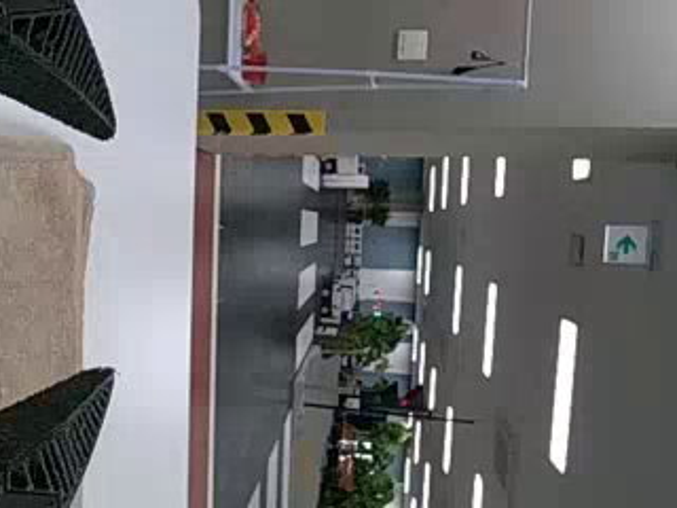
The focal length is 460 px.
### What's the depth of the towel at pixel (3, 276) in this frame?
Estimated at 27.6 cm.

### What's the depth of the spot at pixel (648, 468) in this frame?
Estimated at 286.4 cm.

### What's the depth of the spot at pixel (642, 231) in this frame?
Estimated at 285.9 cm.

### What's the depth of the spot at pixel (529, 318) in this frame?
Estimated at 499.8 cm.

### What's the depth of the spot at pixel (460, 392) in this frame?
Estimated at 834.7 cm.

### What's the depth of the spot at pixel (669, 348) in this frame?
Estimated at 272.6 cm.

